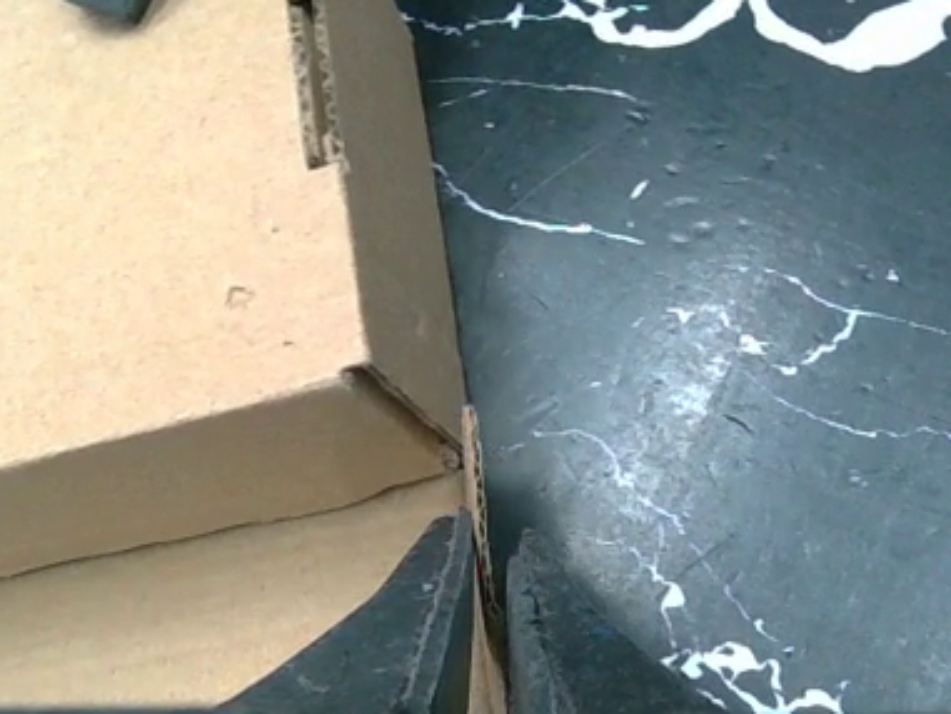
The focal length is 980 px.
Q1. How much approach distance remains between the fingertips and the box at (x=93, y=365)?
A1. 7 mm

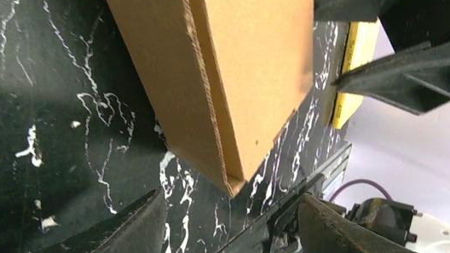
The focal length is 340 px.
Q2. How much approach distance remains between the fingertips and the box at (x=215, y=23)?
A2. 26 mm

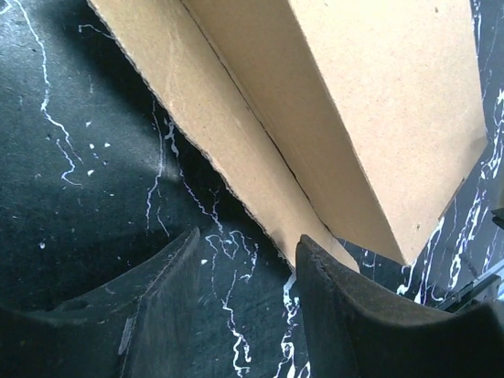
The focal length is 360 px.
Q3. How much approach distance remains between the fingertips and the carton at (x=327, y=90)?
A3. 17 mm

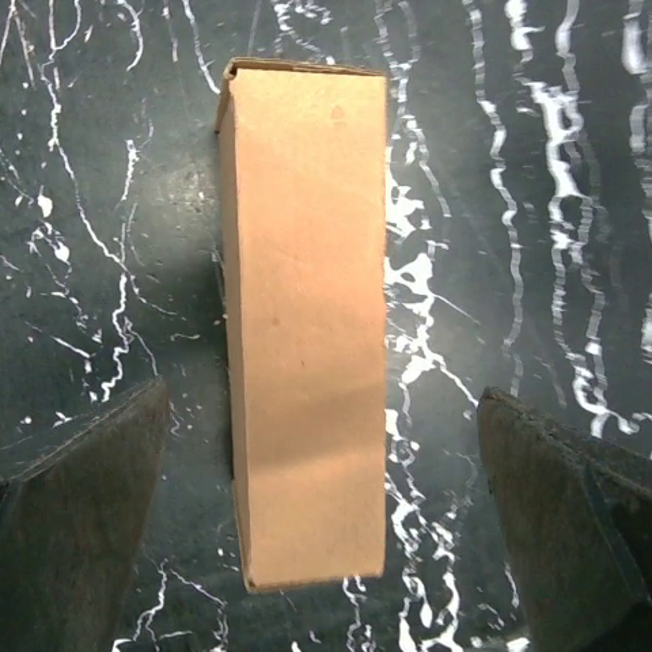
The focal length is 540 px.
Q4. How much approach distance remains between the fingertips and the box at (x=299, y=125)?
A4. 76 mm

